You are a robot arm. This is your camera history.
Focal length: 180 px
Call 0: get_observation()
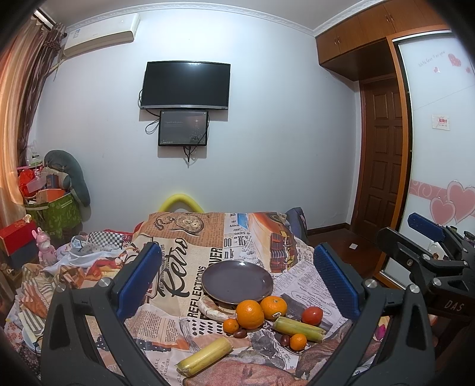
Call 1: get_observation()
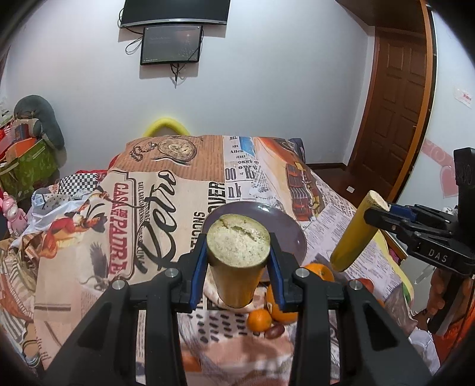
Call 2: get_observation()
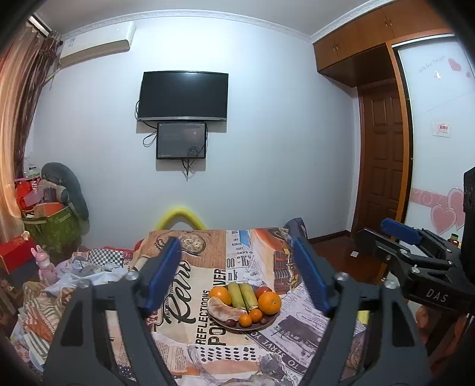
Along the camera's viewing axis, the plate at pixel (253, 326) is 34.8 cm out.
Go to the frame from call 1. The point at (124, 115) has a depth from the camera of 102.6 cm.
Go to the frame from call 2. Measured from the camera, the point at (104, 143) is 117.9 cm away.
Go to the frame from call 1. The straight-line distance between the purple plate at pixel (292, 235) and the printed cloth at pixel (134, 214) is 32.6 cm.
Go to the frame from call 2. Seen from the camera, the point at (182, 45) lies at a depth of 119.8 cm.
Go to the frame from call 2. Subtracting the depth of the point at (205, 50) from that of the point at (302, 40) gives 22.5 cm.
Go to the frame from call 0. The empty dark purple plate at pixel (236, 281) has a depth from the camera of 46.4 cm.
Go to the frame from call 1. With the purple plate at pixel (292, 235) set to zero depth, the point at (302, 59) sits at 85.8 cm.
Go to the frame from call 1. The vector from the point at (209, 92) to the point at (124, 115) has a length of 63.4 cm.
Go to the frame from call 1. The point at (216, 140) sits 66.4 cm from the camera.
